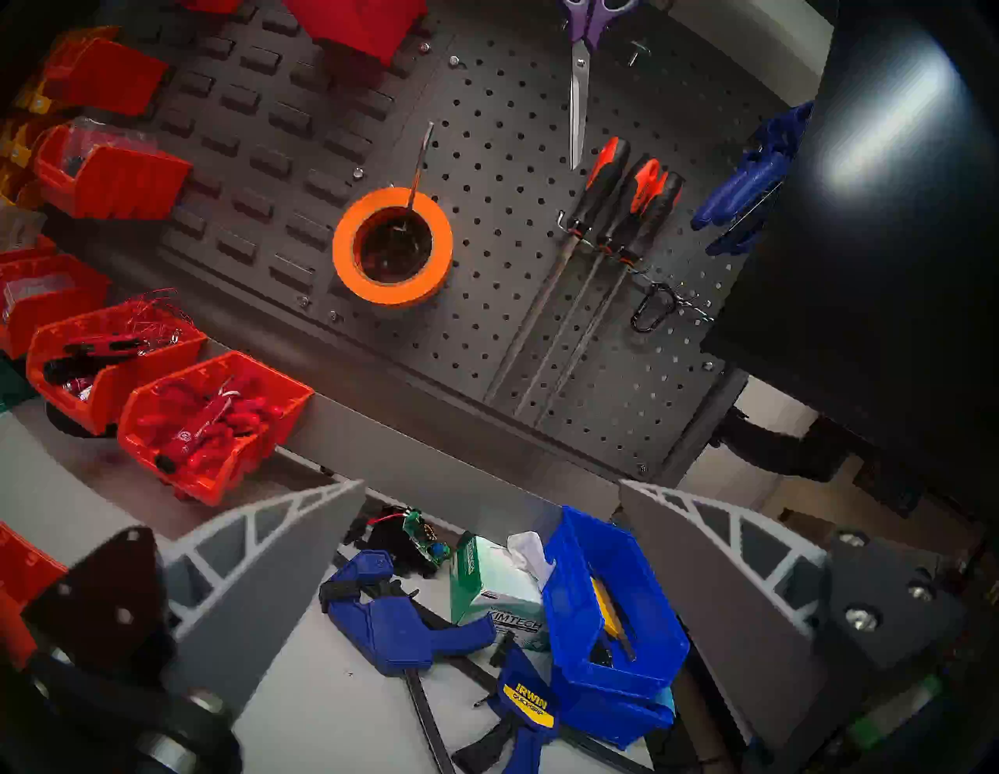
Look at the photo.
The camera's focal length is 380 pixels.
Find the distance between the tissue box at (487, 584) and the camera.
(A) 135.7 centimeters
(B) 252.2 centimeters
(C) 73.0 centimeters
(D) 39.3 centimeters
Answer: D
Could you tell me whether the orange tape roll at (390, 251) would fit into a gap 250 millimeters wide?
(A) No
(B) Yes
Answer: B
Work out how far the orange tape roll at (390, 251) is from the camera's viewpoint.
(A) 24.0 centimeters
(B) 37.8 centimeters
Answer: B
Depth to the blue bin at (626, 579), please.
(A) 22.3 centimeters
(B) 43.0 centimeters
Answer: B
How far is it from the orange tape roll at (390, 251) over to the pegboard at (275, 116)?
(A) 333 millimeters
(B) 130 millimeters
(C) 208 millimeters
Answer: C
